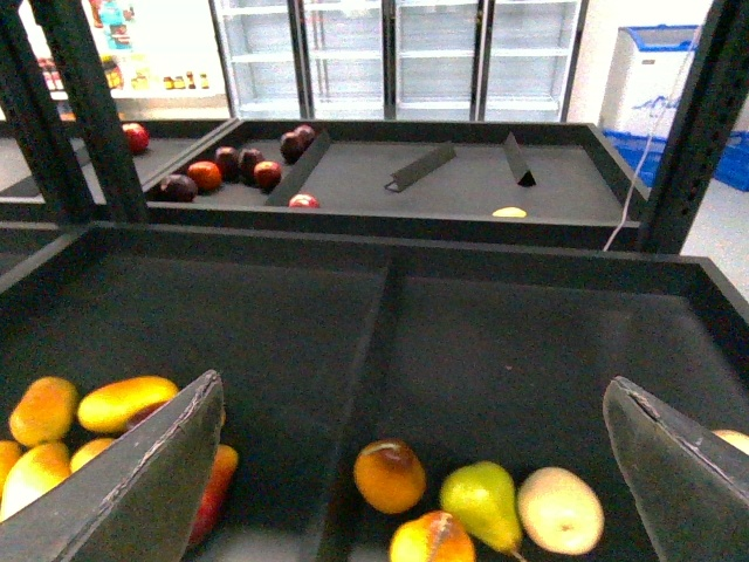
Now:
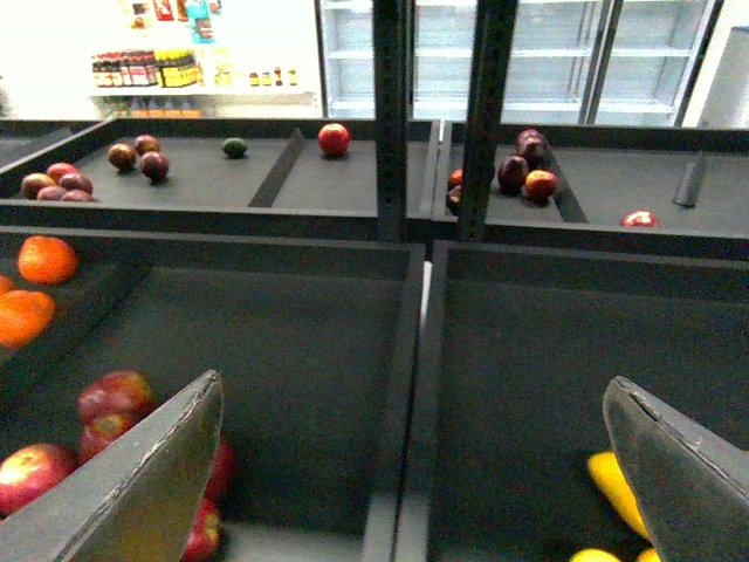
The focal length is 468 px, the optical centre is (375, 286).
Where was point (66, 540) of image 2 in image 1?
on the gripper
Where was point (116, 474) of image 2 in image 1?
on the gripper
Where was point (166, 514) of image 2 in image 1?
on the gripper
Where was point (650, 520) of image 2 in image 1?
on the gripper
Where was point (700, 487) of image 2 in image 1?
on the gripper
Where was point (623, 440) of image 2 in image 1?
on the gripper
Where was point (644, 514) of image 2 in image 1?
on the gripper
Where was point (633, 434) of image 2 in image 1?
on the gripper
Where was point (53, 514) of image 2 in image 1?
on the gripper
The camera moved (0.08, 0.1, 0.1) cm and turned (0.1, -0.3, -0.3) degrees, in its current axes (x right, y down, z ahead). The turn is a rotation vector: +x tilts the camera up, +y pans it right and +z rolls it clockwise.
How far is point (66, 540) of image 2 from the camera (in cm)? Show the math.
Match in image 1: it moves with the camera, so can't triangulate
Estimated depth ≈ 5.8 cm
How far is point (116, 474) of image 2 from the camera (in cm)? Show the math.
Match in image 1: it moves with the camera, so can't triangulate
Estimated depth ≈ 6.8 cm
